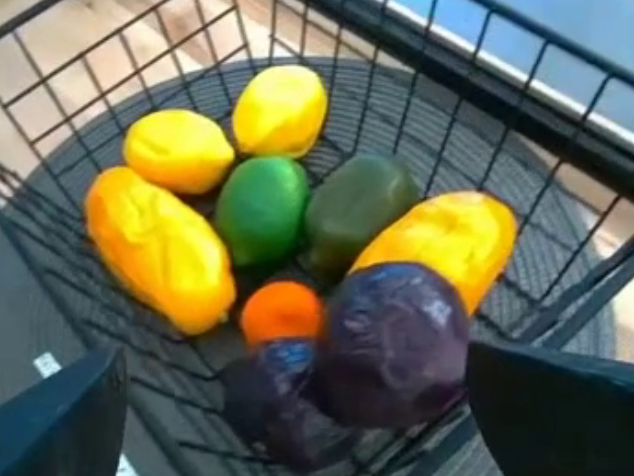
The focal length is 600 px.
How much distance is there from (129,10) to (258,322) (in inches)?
12.65

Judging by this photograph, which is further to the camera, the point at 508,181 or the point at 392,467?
the point at 508,181

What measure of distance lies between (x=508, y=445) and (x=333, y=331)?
0.128m

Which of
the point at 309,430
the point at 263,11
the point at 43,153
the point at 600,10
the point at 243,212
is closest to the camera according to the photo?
the point at 309,430

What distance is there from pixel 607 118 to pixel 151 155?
0.281 meters

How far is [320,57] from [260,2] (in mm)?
84

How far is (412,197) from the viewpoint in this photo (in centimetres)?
32.6

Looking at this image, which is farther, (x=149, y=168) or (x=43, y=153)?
(x=43, y=153)

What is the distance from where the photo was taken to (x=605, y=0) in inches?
69.02

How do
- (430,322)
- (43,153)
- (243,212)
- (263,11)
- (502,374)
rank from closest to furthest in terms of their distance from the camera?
1. (502,374)
2. (430,322)
3. (243,212)
4. (43,153)
5. (263,11)

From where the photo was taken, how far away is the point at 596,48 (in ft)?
5.451

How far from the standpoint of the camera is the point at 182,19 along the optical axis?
0.477m

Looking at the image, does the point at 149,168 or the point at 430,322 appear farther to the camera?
the point at 149,168

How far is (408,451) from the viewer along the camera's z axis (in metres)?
0.290

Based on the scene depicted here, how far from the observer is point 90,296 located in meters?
0.341

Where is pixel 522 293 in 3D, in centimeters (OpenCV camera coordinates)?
(11.0, 3.0, 33.9)

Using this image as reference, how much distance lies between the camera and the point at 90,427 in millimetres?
82

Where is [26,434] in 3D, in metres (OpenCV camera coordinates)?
(-0.034, 0.023, 0.065)

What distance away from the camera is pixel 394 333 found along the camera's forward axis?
216mm

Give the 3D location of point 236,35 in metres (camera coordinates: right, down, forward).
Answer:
(-0.063, -0.155, 0.461)

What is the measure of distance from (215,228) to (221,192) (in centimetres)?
2.2

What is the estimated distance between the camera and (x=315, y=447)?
0.247m

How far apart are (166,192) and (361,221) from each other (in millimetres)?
109
